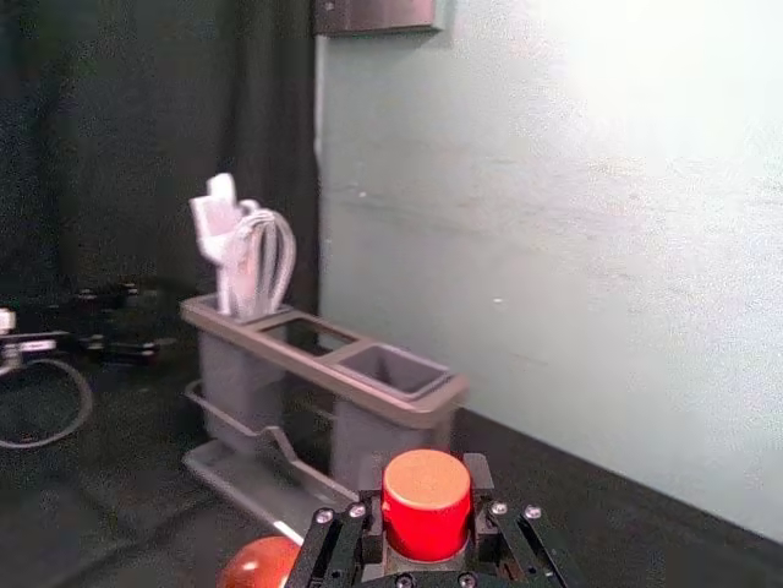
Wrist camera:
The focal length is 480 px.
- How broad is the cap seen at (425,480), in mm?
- Maybe 24 mm.
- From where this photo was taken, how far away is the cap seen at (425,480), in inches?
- Its depth is about 5.3 in.
